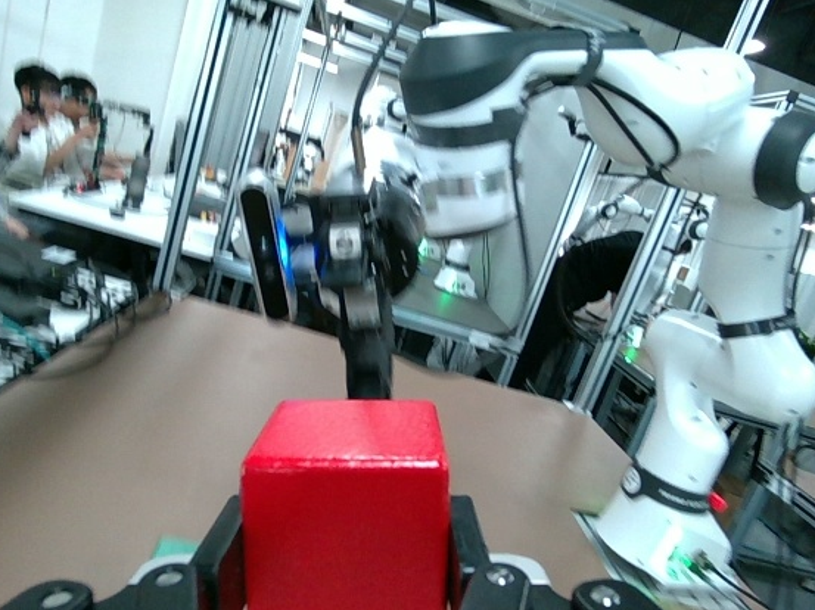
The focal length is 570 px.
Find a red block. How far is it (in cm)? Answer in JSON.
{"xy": [345, 479], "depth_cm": 13.4}
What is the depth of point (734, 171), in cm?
63.2
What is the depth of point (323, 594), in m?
0.14
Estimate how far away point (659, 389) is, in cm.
90.7
